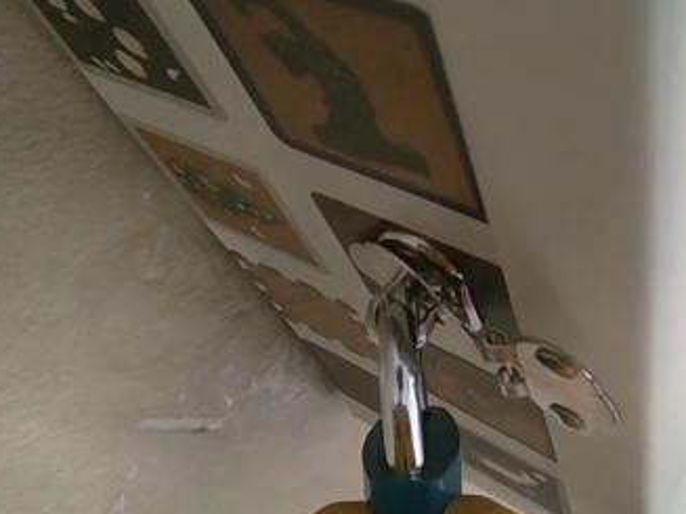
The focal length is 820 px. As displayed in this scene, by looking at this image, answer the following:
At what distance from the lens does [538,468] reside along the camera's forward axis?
136 mm

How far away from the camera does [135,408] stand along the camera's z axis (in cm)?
15.7

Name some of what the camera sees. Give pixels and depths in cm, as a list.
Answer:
- white box (580, 1): 4.8 cm
- metal hasp (426, 269): 9.1 cm
- small blue padlock (414, 487): 8.6 cm

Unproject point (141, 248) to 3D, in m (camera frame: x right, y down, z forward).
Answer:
(-0.034, -0.001, 0.142)

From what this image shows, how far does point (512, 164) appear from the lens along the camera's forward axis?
65mm

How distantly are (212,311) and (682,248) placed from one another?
0.11 meters

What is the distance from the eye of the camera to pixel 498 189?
0.229 feet

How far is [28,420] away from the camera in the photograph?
0.14 m

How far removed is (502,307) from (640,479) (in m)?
0.04

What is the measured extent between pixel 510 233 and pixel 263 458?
14.0 cm

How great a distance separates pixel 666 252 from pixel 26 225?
9.2 centimetres

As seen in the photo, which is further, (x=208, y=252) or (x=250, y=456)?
(x=250, y=456)

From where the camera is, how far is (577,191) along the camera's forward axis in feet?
0.21

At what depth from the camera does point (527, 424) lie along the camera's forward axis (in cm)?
12.0

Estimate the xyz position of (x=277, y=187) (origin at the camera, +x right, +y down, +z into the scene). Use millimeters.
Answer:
(-8, -9, 103)

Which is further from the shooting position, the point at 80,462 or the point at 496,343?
the point at 80,462

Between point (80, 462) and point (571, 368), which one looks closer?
point (571, 368)

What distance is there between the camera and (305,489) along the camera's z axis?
22.6 centimetres
